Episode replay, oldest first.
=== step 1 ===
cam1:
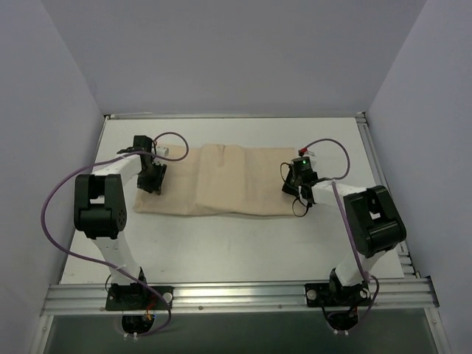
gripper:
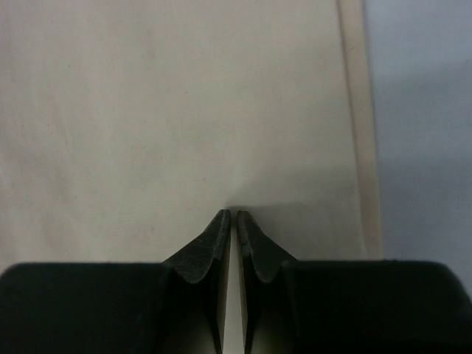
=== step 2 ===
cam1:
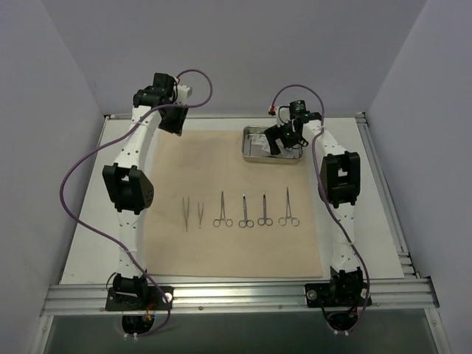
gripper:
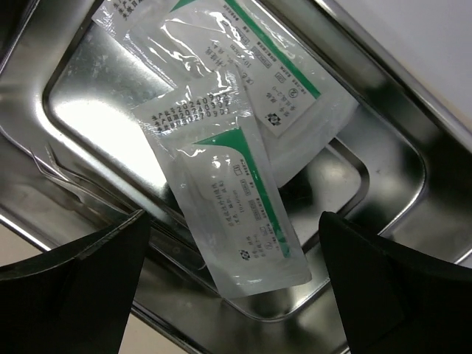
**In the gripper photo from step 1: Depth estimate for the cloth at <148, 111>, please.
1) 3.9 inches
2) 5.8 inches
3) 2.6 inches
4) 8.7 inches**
2

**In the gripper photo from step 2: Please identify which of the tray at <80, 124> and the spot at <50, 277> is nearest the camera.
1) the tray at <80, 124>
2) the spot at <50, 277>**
2

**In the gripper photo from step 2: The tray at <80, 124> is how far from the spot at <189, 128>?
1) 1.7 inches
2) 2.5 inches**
2

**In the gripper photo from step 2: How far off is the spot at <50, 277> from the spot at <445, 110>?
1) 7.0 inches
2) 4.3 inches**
1

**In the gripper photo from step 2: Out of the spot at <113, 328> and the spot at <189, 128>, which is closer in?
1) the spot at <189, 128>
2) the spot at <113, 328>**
2

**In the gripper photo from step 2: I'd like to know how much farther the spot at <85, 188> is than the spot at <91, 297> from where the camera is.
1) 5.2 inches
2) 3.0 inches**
2

